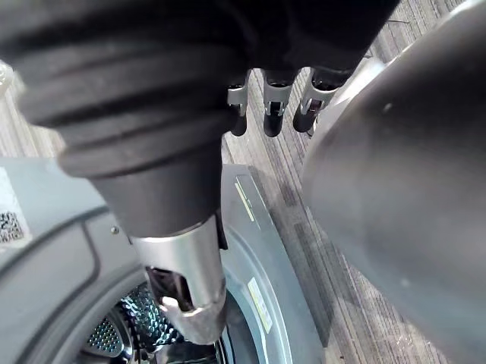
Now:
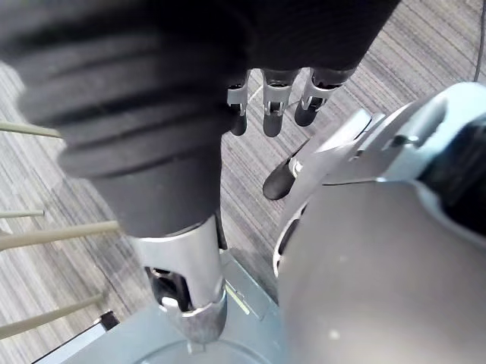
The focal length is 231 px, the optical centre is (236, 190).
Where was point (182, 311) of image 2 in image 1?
on the gripper
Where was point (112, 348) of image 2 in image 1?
hidden
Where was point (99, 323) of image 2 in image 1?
hidden
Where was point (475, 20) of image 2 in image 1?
out of view
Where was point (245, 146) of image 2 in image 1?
hidden
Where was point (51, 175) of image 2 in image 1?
hidden
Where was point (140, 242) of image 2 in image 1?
on the gripper
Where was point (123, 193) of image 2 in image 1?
on the gripper
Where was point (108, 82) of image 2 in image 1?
on the gripper
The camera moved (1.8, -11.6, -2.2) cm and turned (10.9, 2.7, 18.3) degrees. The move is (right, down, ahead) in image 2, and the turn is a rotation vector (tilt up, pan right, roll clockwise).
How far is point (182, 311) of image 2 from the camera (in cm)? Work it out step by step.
Match in image 1: it moves with the camera, so can't triangulate
Estimated depth ≈ 7.1 cm
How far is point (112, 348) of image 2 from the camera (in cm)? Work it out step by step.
Match in image 1: hidden, so can't triangulate
Estimated depth ≈ 28.0 cm
